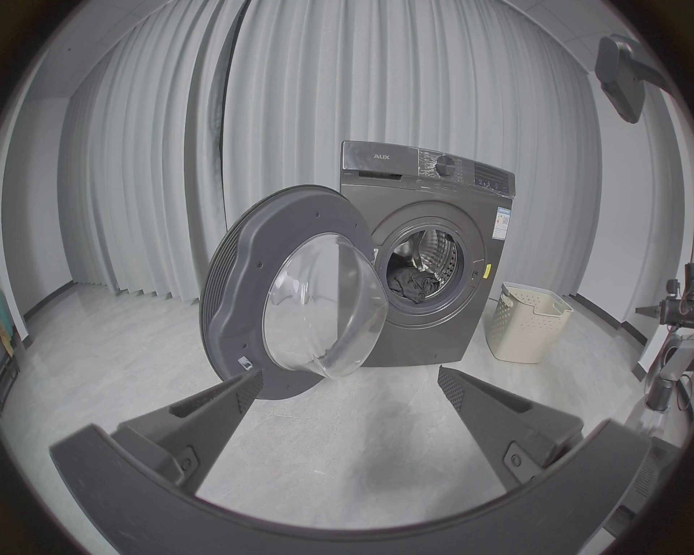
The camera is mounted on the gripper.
Q: From the camera, how far is the spot at pixel (263,168)? Reply in plain English.
A: Looking through the camera, the spot at pixel (263,168) is about 884 millimetres away.
Q: Please determine whether the spot at pixel (196,197) is closer to the camera than the spot at pixel (304,399). Return a boolean.
A: False
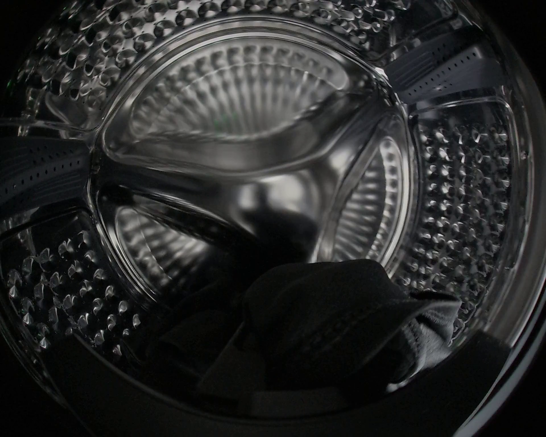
Q: From the camera, how far is the spot at pixel (405,250)? Reply in plain English.
A: Looking through the camera, the spot at pixel (405,250) is about 212 millimetres away.
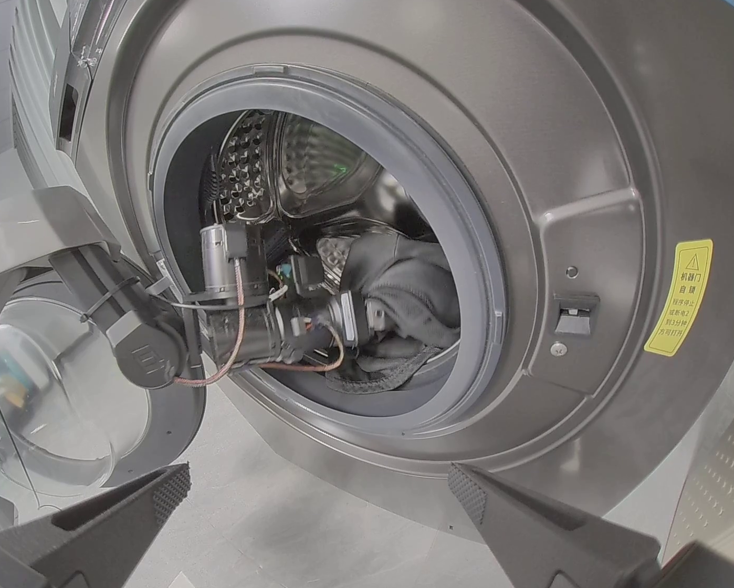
Q: From the camera, how far is the spot at pixel (376,149)? Reply in plain English.
A: Looking through the camera, the spot at pixel (376,149) is about 115 millimetres away.
